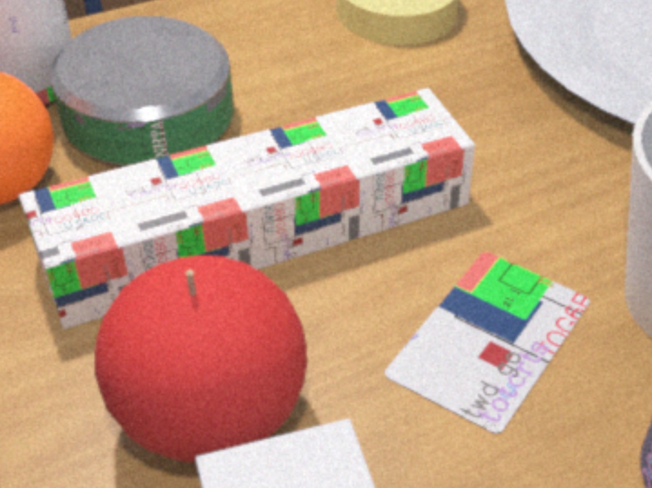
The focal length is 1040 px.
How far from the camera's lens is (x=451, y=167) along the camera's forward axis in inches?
18.41

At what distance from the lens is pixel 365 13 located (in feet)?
1.89

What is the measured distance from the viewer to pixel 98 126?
0.49 m

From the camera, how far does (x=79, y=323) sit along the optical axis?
1.441 ft

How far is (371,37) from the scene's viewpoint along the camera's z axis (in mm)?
585

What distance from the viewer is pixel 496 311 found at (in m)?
0.44

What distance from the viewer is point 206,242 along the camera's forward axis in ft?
1.44
